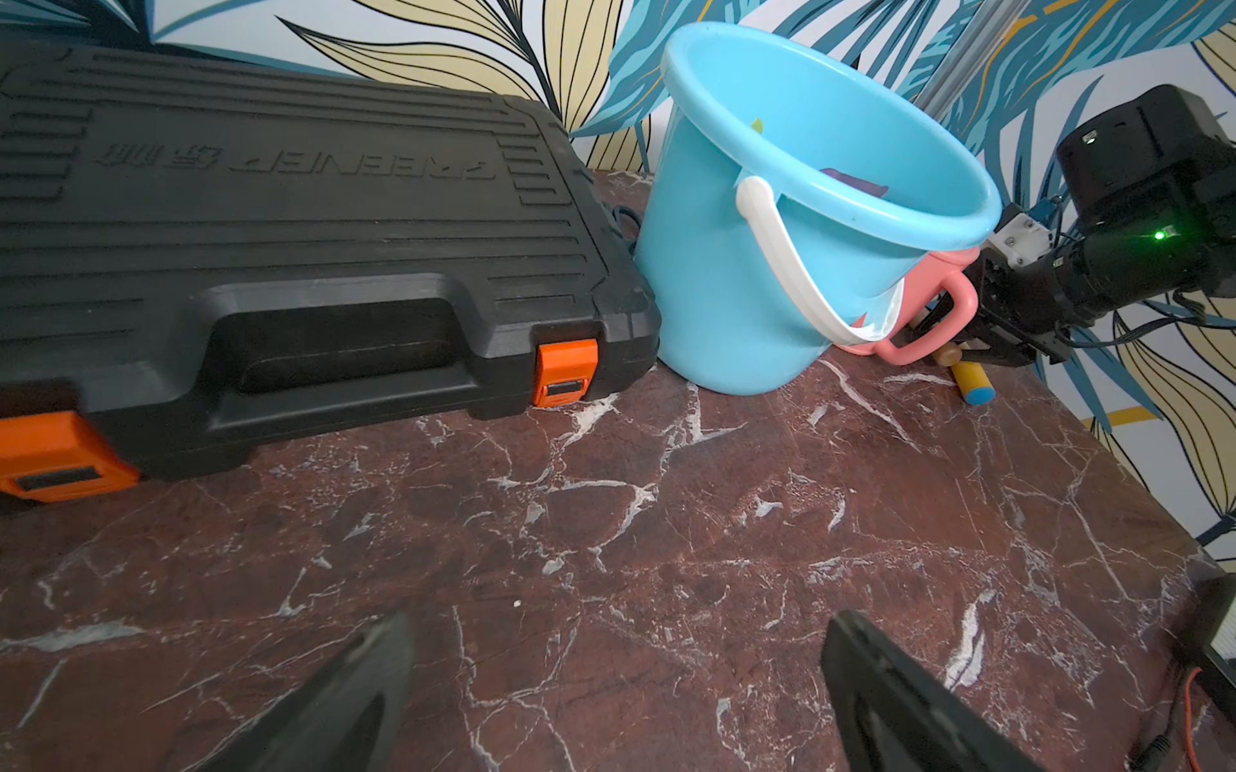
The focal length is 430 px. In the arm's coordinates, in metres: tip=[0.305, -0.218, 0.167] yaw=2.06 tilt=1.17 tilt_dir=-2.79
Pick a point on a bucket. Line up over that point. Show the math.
Bucket: at (774, 253)
Spot straight below the gripper: (521, 700)
Error right in the image ≈ 0.081 m
Error up in the image ≈ 0.160 m
Image right, in the arm's axes = (cos(yaw), sin(yaw)) = (cos(2.06), sin(2.06)) = (-0.470, 0.883)
Image up, in the arm's axes = (-sin(yaw), cos(yaw)) = (-0.883, -0.470)
Move = error right · image right + error up · image up = 0.081 · (-0.470, 0.883) + 0.160 · (-0.883, -0.470) = (-0.179, -0.004) m
Goal = tip + move = (0.305, -0.218) + (-0.179, -0.004) = (0.126, -0.222) m
Length of the move = √((-0.179)² + (-0.004)²) = 0.179 m
Already lined up (within 0.02 m)? 0.179 ≥ 0.02, so no
